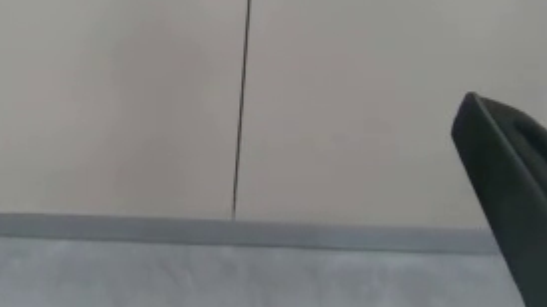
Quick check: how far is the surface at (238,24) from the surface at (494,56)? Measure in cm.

27.7 cm.

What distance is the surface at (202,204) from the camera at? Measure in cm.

85.9 cm.

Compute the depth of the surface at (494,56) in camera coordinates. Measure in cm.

73.0 cm.

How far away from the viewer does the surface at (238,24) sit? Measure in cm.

67.0 cm.

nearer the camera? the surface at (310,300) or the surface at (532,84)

The surface at (532,84).

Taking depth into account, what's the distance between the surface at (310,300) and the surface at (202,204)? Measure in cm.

22.1 cm.

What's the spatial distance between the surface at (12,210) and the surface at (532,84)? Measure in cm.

65.3 cm.

